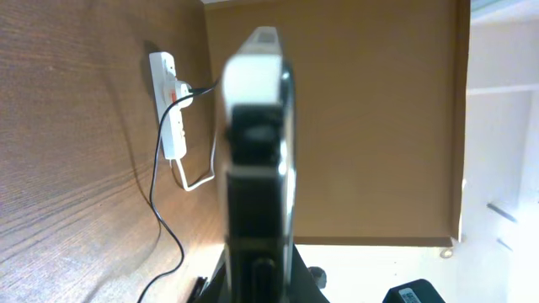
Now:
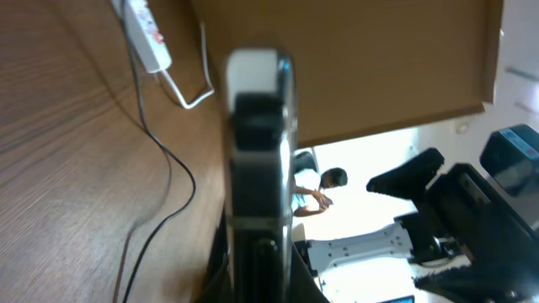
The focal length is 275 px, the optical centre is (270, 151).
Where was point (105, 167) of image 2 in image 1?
[110, 234]
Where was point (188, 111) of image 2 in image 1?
[187, 193]
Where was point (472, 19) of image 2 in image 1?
[441, 165]
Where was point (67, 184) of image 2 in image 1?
[80, 246]
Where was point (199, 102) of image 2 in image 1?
[198, 185]
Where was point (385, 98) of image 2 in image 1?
[363, 213]
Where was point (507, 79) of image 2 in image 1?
[488, 214]
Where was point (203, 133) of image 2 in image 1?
[194, 213]
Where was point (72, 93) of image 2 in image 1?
[108, 173]
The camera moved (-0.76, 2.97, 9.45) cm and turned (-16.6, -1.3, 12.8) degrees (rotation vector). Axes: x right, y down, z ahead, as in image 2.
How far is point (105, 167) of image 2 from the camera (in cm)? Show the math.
Same point in image 1: (110, 234)
Lens distortion: small
Without the rotation = (110, 234) rotated by (16.6, 1.3, -12.8) degrees = (139, 182)
Shift in x = 139 − 105 = 34 px
Pixels from centre = 139 − 270 = -131 px
Depth = (focal length × move right − pixels from centre × move ahead) / shift = (275 × (-0.76) − (-131) × 9.45) / 34 = (-209 − (-1237.95)) / 34 = 1028.95 / 34 = 30.3 cm
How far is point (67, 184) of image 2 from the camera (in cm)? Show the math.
Same point in image 1: (80, 246)
Lens distortion: small
Without the rotation = (80, 246) rotated by (16.6, 1.3, -12.8) degrees = (117, 198)
Shift in x = 117 − 67 = 50 px
Pixels from centre = 117 − 270 = -153 px
Depth = (focal length × move right − pixels from centre × move ahead) / shift = (275 × (-0.76) − (-153) × 9.45) / 50 = (-209 − (-1445.85)) / 50 = 1236.85 / 50 = 24.7 cm
